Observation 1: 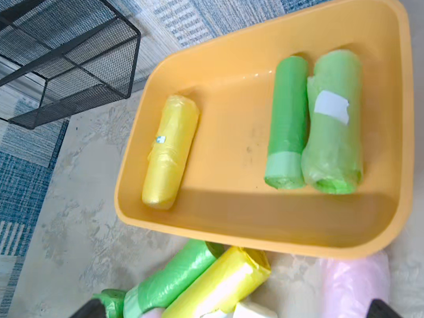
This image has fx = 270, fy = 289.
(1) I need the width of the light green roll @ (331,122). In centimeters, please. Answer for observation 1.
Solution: 4.8
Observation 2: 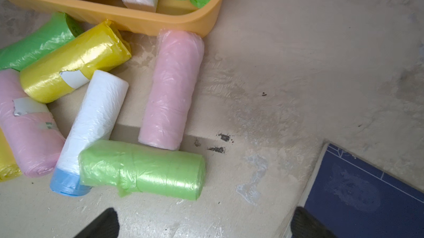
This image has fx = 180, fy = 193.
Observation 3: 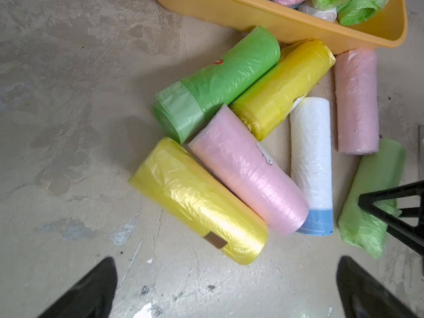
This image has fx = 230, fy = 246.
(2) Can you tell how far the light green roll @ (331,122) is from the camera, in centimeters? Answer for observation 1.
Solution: 25.9
